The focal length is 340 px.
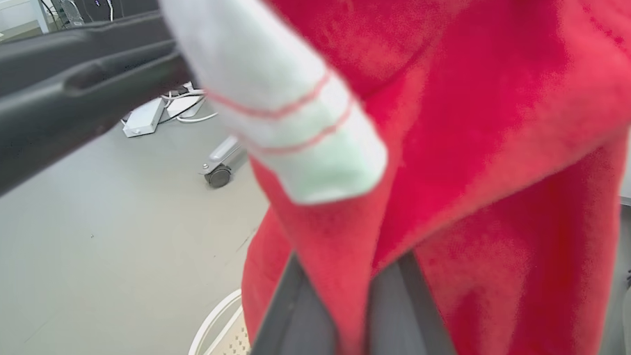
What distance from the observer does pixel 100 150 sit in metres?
1.142

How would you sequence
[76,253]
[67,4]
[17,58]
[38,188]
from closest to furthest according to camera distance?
[17,58] → [76,253] → [38,188] → [67,4]

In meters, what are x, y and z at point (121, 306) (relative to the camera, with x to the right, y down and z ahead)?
(-0.367, 0.244, 0.701)

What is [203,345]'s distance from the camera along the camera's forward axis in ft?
1.485

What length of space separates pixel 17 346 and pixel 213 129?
69.8 centimetres

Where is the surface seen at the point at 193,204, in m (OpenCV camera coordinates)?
(-0.298, 0.066, 0.885)

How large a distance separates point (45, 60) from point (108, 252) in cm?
82.2

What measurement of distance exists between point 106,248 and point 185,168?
0.281 meters

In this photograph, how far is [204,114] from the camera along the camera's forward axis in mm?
1232

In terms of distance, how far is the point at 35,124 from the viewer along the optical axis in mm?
71

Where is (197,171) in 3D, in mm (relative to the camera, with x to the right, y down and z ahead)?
(-323, -18, 984)

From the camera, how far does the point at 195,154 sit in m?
1.049

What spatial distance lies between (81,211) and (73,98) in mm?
1019

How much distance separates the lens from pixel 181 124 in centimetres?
119.9

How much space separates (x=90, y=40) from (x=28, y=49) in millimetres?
16

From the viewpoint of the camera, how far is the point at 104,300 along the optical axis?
0.717 meters

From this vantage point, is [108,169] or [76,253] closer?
[76,253]

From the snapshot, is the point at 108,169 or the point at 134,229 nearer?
the point at 134,229

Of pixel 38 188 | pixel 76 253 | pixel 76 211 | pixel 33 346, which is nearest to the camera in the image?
pixel 33 346

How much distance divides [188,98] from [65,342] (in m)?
0.871

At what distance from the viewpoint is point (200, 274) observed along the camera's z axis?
728 mm

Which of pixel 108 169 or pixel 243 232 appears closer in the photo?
pixel 243 232

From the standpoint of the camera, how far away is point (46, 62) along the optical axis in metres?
0.107
